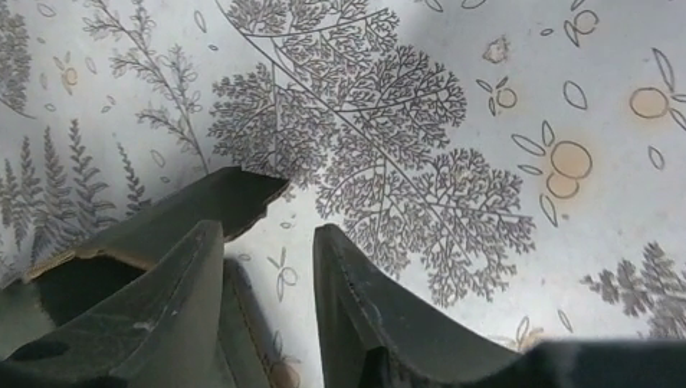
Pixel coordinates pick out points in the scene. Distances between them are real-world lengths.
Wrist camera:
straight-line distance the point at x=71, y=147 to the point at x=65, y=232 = 4 cm
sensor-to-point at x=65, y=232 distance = 28 cm
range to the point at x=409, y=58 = 19 cm
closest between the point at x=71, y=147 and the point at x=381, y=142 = The point at x=381, y=142
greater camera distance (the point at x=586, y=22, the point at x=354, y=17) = The point at x=354, y=17
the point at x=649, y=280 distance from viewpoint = 18 cm
